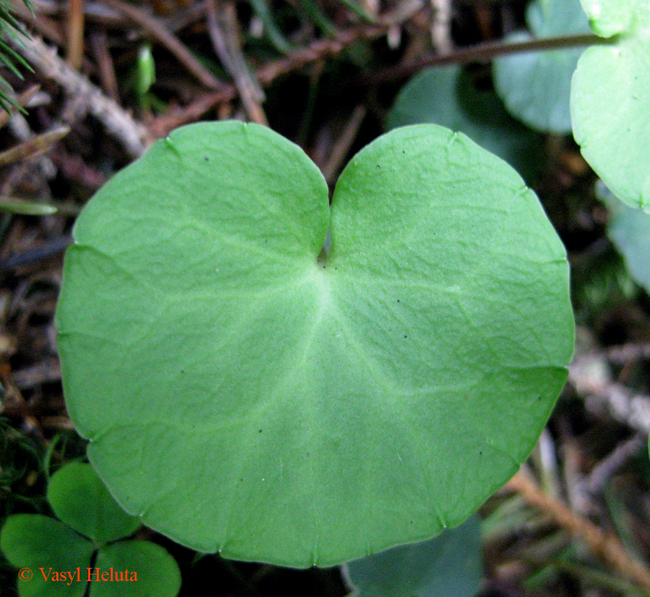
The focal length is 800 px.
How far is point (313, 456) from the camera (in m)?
0.06
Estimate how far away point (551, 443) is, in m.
0.10
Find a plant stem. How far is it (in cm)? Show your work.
Pixel: (489, 53)
Opposite edges: (368, 79), (607, 39)
Apparent span = sqrt((607 - 368)^2 + (79 - 39)^2) = 242 px
Actual span: about 2.4 cm
Distance from the camera = focal length * actual span / apparent span = 800 * 2.4 / 242 = 7.9 cm
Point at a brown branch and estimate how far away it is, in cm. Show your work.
Pixel: (262, 77)
Opposite edges: (149, 131), (384, 26)
Apparent span = sqrt((384 - 149)^2 + (131 - 26)^2) = 257 px
Actual span: about 2.5 cm
Distance from the camera = focal length * actual span / apparent span = 800 * 2.5 / 257 = 7.8 cm
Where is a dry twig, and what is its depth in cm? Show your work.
Pixel: (84, 94)
Opposite edges: (10, 40), (144, 146)
Apparent span = sqrt((144 - 10)^2 + (146 - 40)^2) = 171 px
Actual span: about 1.5 cm
Distance from the camera = focal length * actual span / apparent span = 800 * 1.5 / 171 = 7.0 cm
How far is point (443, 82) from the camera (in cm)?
8.6
